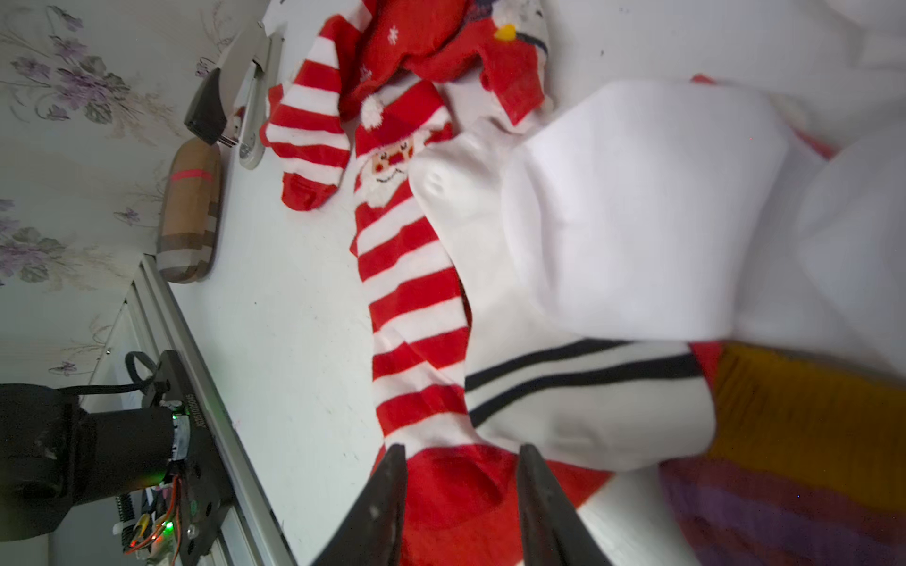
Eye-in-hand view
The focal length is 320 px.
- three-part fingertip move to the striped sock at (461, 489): right: 0.2 centimeters, down: 5.2 centimeters, forward: 2.4 centimeters
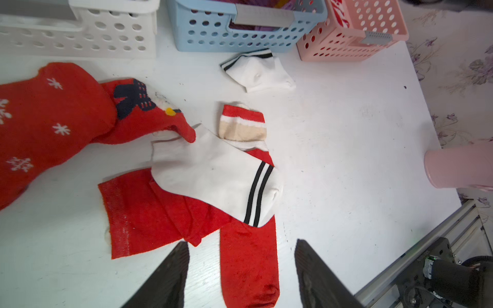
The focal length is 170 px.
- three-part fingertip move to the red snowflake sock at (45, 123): left: 17.6 centimeters, up: 4.0 centimeters, forward: 8.6 centimeters
